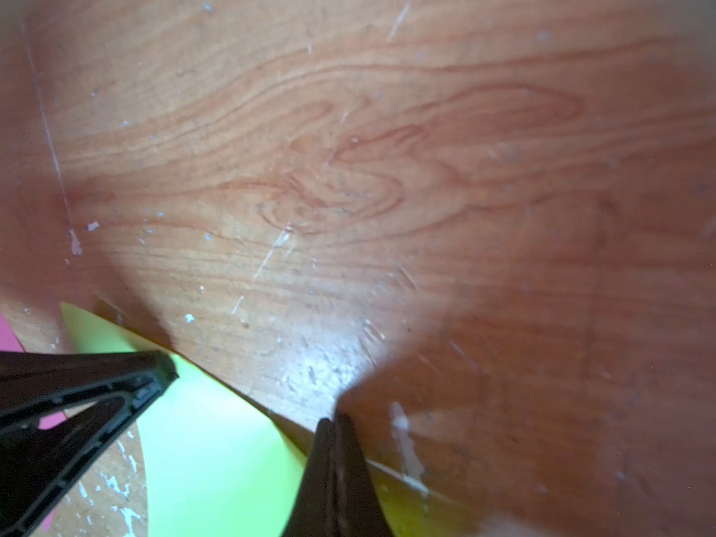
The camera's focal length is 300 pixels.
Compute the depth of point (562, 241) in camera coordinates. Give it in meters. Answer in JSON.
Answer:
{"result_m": 0.068}
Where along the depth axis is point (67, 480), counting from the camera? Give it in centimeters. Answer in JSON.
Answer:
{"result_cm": 11.5}
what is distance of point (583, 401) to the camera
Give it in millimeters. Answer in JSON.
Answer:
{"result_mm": 72}
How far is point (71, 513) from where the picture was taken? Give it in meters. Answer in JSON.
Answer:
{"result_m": 0.202}
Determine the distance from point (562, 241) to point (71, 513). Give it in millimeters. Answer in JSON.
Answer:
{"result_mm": 329}
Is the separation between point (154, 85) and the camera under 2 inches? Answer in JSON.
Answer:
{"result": false}
